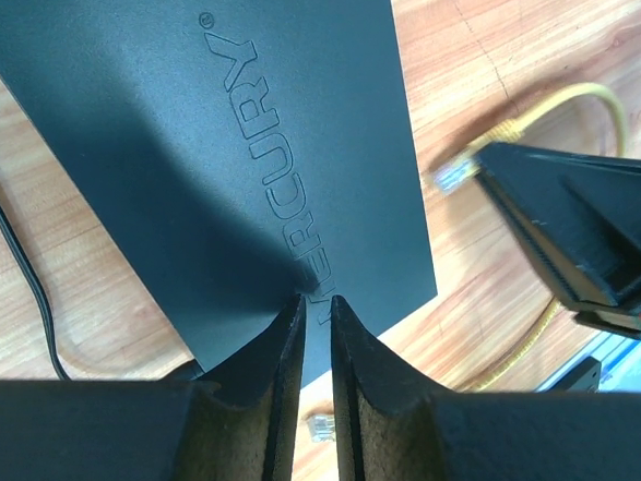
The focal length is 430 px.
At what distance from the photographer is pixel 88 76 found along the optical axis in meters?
0.093

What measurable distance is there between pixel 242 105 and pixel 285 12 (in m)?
0.026

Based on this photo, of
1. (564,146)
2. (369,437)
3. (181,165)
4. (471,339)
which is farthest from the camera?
(471,339)

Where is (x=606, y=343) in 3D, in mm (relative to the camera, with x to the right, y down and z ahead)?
(264, 95, 389)

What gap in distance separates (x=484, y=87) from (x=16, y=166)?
177 millimetres

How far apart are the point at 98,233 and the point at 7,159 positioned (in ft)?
0.102

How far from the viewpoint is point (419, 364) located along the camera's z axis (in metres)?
0.250

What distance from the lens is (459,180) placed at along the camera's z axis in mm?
197

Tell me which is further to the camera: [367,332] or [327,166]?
[327,166]

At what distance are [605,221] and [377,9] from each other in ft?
0.408

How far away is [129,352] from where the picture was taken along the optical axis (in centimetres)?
15.3

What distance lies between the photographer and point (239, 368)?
8.2cm

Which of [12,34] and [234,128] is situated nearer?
[12,34]

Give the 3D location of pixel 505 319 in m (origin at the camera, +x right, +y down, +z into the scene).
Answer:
(0.121, 0.052, 0.279)

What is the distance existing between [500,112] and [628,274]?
88 mm

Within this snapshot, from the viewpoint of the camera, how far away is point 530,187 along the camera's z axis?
17.7 cm

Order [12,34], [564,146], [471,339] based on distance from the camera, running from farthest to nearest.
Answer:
[471,339] > [564,146] > [12,34]

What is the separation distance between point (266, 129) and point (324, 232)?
4.2cm

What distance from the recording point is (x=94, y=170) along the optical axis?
0.101 meters

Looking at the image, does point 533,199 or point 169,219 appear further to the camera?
point 533,199

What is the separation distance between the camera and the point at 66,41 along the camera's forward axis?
8.8 cm

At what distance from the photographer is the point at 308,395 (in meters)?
0.213

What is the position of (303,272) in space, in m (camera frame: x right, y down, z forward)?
(-0.006, 0.011, 0.146)
